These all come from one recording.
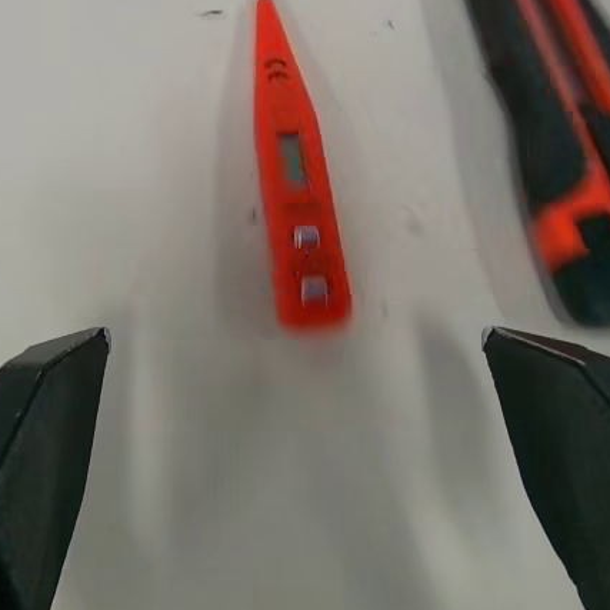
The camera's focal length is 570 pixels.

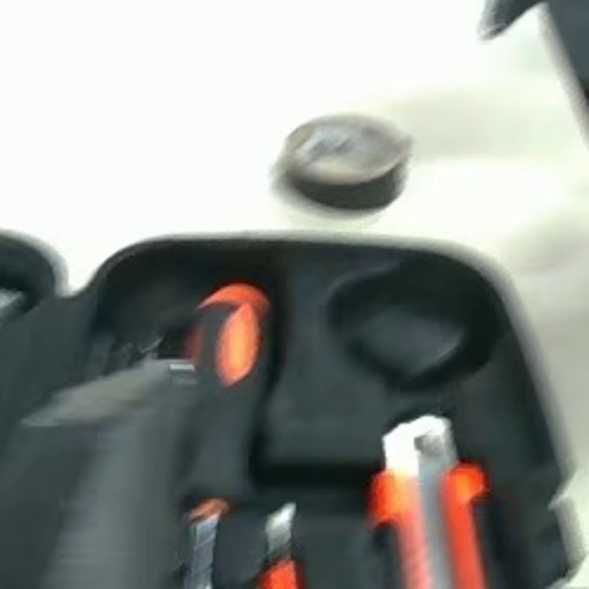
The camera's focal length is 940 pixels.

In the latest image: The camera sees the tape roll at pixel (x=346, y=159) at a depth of 39.7 centimetres.
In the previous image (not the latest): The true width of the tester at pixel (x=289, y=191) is 1.6 centimetres.
